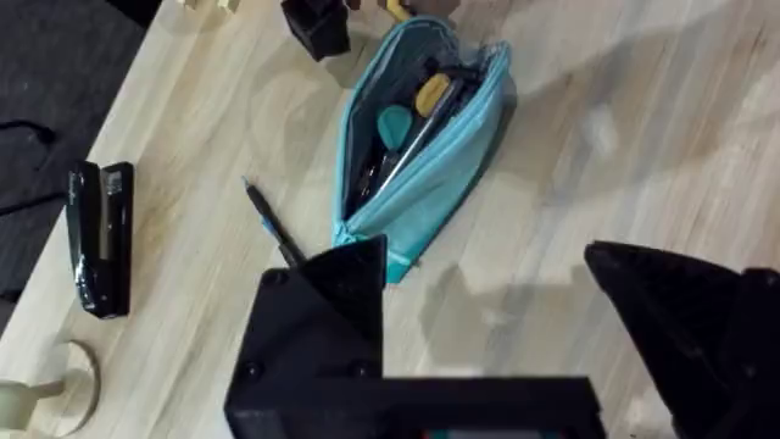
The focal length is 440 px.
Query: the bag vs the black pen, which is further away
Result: The black pen
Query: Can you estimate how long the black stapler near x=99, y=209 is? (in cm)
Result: 16.7 cm
